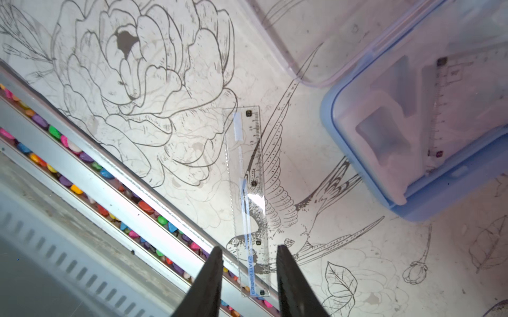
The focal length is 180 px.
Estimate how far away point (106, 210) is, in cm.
15.8
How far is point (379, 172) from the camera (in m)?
0.11
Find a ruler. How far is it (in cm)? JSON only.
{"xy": [242, 139], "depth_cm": 13.3}
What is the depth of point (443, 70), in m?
0.12
